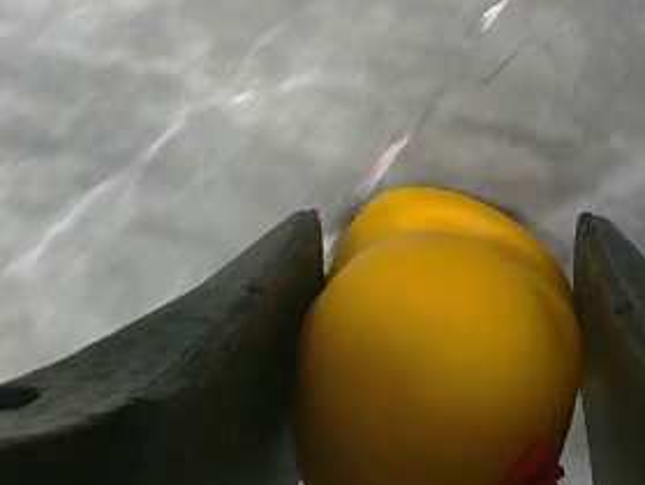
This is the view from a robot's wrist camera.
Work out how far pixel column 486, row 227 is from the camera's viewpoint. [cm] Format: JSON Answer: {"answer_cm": 13.7}
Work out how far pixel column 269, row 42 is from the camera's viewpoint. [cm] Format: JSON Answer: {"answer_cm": 15.3}
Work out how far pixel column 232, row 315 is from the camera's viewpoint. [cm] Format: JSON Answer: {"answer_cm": 10.4}
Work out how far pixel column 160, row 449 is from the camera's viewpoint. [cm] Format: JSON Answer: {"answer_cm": 8.0}
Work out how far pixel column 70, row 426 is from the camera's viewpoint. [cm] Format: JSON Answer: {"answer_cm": 6.9}
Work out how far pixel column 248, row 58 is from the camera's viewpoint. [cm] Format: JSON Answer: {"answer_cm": 15.5}
